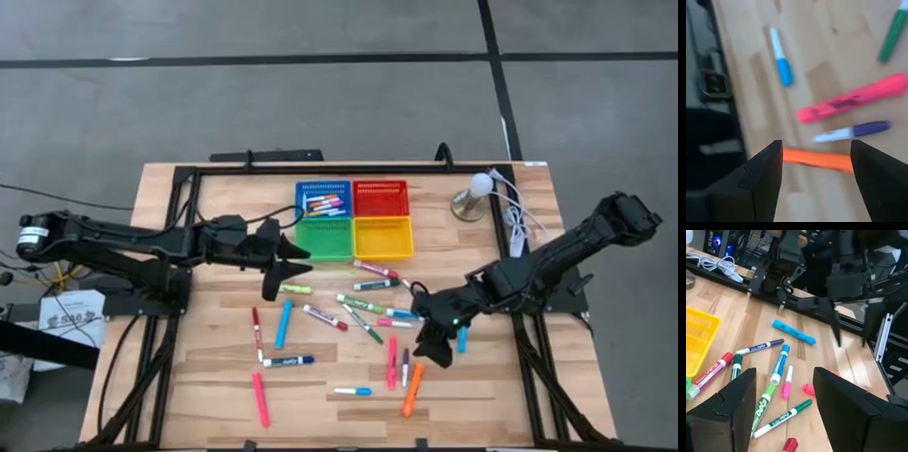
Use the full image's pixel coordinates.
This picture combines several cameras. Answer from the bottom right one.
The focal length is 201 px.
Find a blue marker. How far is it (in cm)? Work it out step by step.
Location: (793, 332)
Opposite edges: (773, 322), (815, 343)
Size in pixels = √((815 - 773)² + (343 - 322)²) = 47 px
Real size ≈ 12.4 cm
Depth = focal length × real size / size in pixels = 201 × 12.4 / 47 = 53.0 cm
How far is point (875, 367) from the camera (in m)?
0.562
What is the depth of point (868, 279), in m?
0.306
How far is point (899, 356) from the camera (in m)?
0.694
